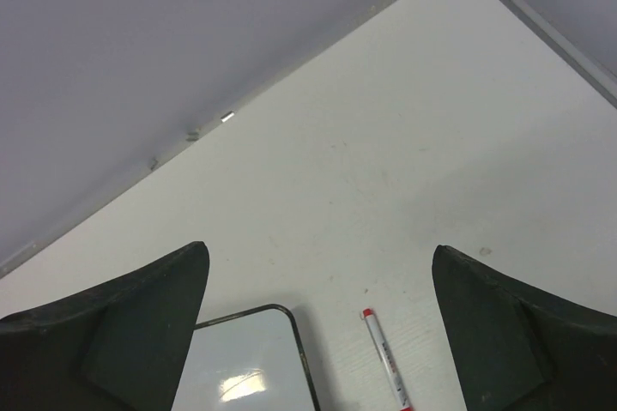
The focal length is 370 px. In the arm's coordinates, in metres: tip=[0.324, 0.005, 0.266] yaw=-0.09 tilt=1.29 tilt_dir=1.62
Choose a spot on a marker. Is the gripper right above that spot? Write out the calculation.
Marker: pixel (386, 361)
Going straight down, the gripper lands at: (439, 314)
Gap right in the picture ≈ -0.056 m
Gap up in the picture ≈ -0.044 m
Picture right, in the arm's axes = (cos(yaw), sin(yaw)) = (cos(-0.09), sin(-0.09)) = (0.996, -0.090)
Picture up, in the arm's axes = (-sin(yaw), cos(yaw)) = (0.090, 0.996)
Move = gap right × picture right + gap up × picture up = -0.056 × (0.996, -0.090) + (-0.044) × (0.090, 0.996) = (-0.060, -0.039) m
New position = tip + move = (0.324, 0.005) + (-0.060, -0.039) = (0.264, -0.034) m
Length of the move = √((-0.060)² + (-0.039)²) = 0.072 m
Lined up (within 0.02 m)? 0.072 ≥ 0.02, so no
